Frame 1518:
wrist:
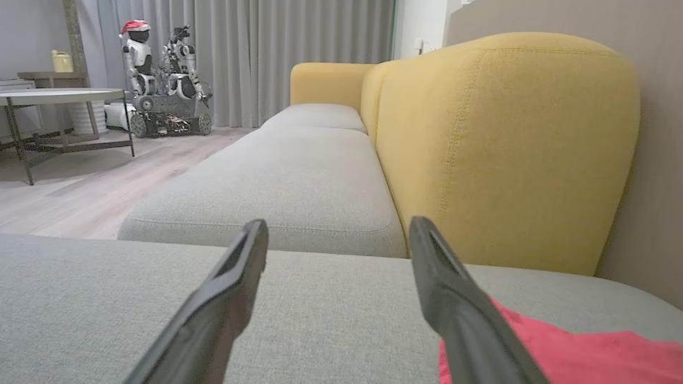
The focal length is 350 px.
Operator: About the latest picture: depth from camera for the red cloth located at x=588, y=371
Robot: 0.8 feet, roughly.
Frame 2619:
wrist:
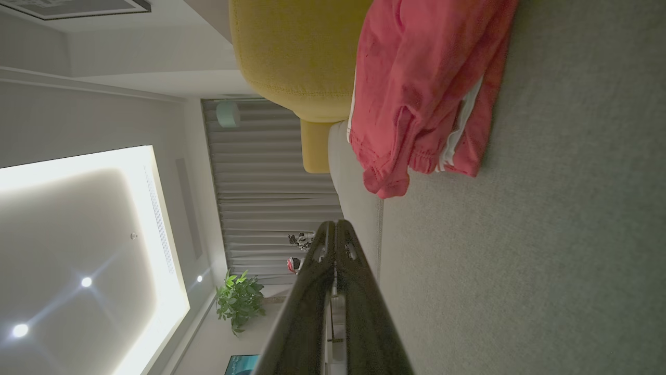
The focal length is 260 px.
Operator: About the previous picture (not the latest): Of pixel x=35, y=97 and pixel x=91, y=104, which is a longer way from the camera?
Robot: Pixel x=91, y=104 is further.
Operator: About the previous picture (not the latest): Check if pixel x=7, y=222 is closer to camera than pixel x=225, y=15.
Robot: Yes
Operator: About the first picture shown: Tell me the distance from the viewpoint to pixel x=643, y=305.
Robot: Somewhere near 1.4 feet.
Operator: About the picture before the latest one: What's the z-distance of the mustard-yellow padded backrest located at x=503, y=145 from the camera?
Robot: Estimated at 1.7 feet.
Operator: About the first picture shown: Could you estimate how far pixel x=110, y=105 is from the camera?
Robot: Approximately 10.7 feet.
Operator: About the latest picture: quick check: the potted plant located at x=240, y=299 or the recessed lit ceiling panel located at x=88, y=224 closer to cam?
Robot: I'd say the recessed lit ceiling panel.
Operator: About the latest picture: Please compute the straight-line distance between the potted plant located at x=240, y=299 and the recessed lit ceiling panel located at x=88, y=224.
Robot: Close to 6.7 feet.
